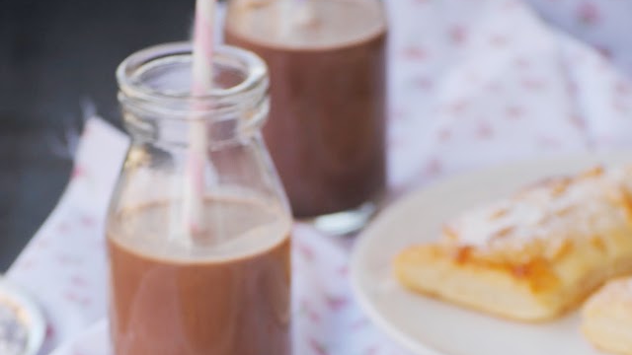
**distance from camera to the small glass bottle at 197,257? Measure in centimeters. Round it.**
72 centimeters

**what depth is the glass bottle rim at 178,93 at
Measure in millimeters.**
711 millimeters

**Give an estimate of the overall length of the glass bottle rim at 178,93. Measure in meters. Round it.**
0.05 meters

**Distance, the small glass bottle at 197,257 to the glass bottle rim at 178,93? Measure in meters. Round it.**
0.05 meters

